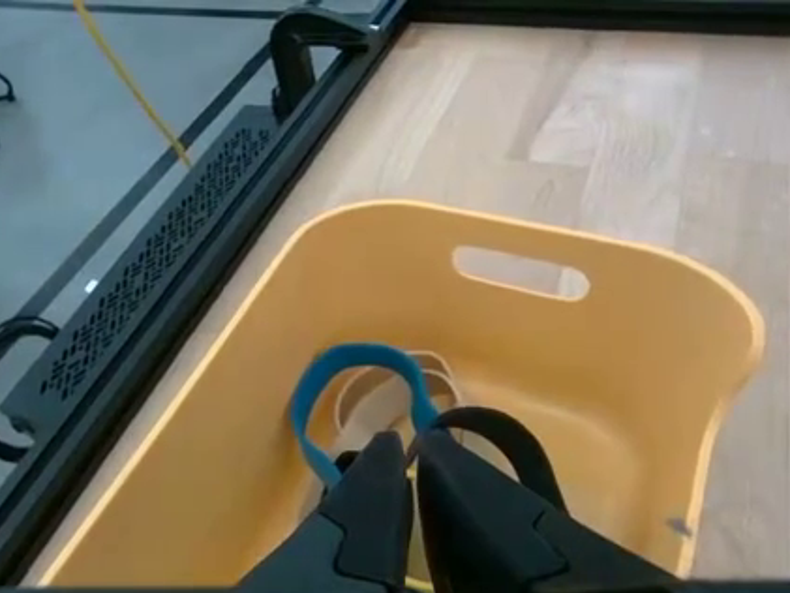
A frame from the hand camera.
* **the yellow bin at pixel (616,366) lateral offset from jaws:** 8 cm to the right.
